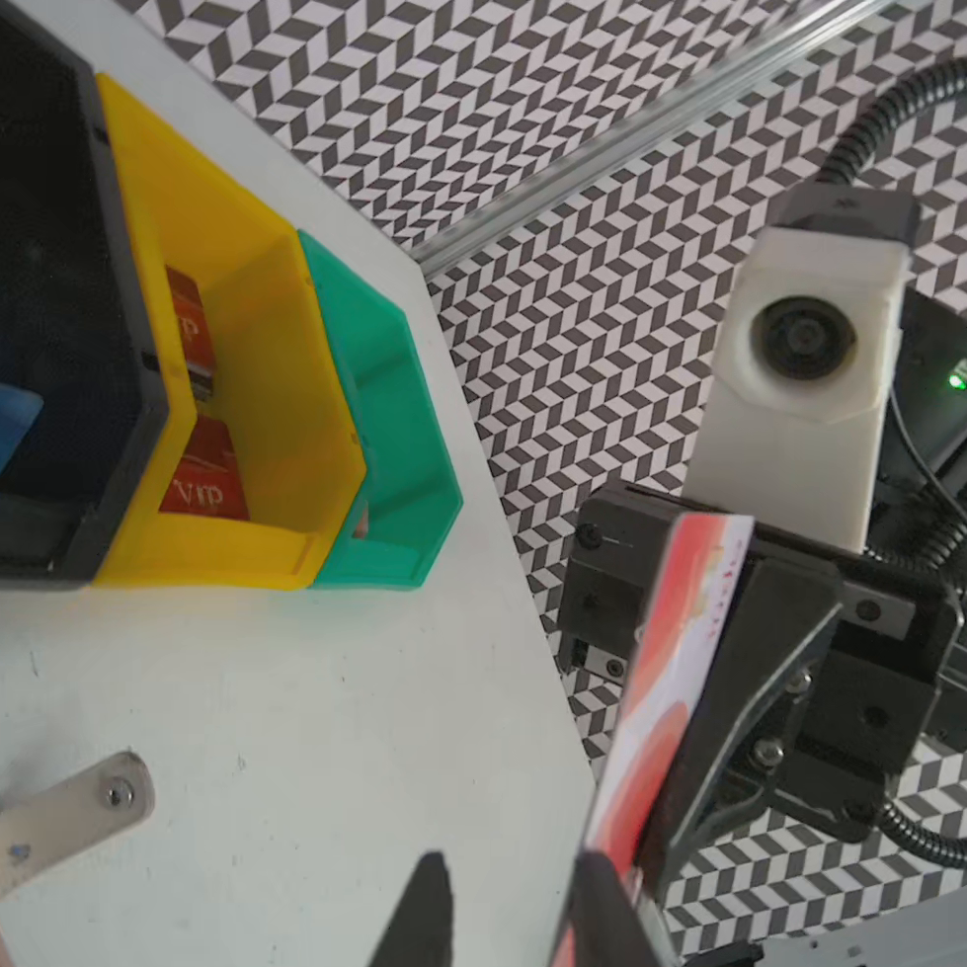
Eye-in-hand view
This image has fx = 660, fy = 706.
Operator: Taking the yellow bin seen at <204, 227> as the fixed target, in which direction, right or left, must the green bin seen at <409, 499> travel within the frame?
Robot: Left
Operator: Down or up in the image: which way moves the gripper toward the yellow bin seen at <204, 227>?
Robot: Up
Operator: Relative to the photo, should the green bin seen at <409, 499> be pushed down or up so it arrives at the yellow bin seen at <204, 227>?
Robot: Up
